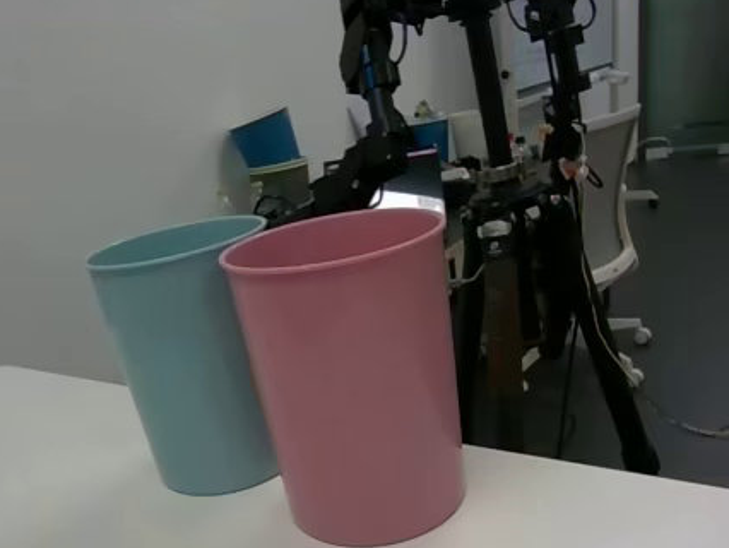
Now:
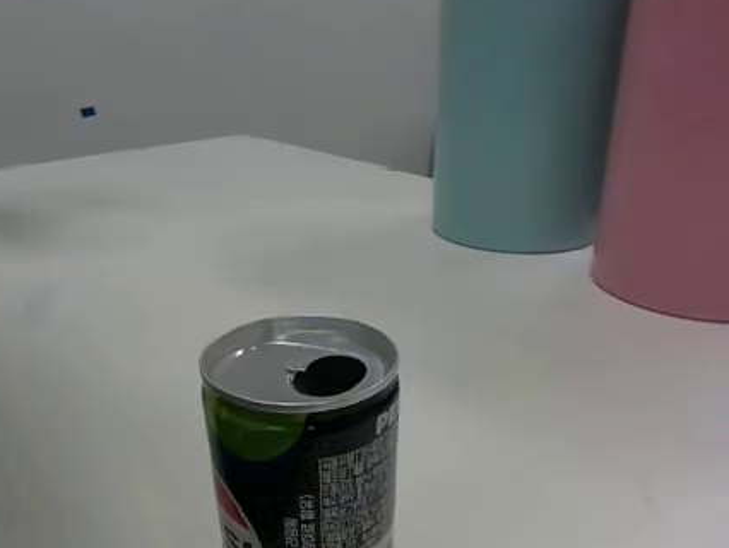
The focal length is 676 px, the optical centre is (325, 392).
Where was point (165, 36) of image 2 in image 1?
out of view
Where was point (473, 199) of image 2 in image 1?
[177, 456]
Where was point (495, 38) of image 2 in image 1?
[146, 334]
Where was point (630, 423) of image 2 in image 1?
out of view
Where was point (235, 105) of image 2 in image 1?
[1, 308]
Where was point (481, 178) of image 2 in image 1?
[178, 440]
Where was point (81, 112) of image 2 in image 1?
out of view
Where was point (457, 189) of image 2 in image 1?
[163, 448]
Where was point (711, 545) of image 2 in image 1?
out of view
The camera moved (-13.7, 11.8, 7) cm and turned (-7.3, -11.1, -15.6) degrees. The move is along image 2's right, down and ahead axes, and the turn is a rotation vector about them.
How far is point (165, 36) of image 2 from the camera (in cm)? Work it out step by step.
Match in image 1: out of view, so can't triangulate
Estimated depth: about 144.5 cm
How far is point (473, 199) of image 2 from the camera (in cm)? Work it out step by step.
Match in image 1: (177, 456)
Lens distortion: small
Without the rotation = (177, 456) rotated by (7.3, 11.1, 15.6) degrees = (309, 346)
Shift in x = 309 - 473 = -164 px
Pixels from centre = 309 - 325 = -16 px
Depth = (focal length * move right - pixels from centre * move ahead) / shift = (676 * (-13.7) - (-16) * 7) / (-164) = (-9261.2 - (-112)) / (-164) = -9149.2 / (-164) = 55.8 cm
